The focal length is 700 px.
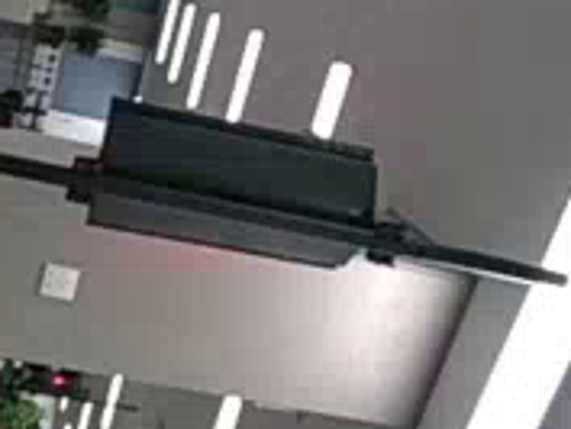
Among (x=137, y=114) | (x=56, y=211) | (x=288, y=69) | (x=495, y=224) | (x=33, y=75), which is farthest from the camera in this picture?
(x=33, y=75)

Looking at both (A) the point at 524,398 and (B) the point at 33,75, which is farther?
(B) the point at 33,75

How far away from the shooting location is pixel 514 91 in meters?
2.840

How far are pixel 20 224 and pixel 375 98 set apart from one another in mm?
2245

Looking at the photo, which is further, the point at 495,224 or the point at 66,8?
the point at 66,8

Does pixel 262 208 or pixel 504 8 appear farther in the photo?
pixel 504 8

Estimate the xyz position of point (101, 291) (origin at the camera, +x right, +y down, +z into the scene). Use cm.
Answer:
(-65.0, 27.6, 241.2)

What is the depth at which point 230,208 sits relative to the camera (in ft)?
5.463

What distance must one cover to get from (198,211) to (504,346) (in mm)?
1427

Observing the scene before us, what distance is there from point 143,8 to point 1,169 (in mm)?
7569

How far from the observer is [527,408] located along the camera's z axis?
2443 millimetres

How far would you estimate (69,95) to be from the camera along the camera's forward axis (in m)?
8.554

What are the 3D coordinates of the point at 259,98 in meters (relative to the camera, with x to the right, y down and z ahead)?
(-0.237, -0.986, 5.975)

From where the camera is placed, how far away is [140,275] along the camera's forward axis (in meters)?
2.435

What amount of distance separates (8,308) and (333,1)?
3270 millimetres

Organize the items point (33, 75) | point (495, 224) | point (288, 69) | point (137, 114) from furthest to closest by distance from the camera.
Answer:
point (33, 75) → point (288, 69) → point (495, 224) → point (137, 114)

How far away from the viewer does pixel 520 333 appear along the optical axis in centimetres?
253.4

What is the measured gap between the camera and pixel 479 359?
8.937 ft

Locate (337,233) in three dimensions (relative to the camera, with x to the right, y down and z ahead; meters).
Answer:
(0.114, 0.045, 1.757)

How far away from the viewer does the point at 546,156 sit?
8.547ft

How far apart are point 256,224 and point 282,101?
3.790 metres

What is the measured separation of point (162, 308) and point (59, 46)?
21.175 ft

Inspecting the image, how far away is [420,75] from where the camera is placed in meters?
3.503
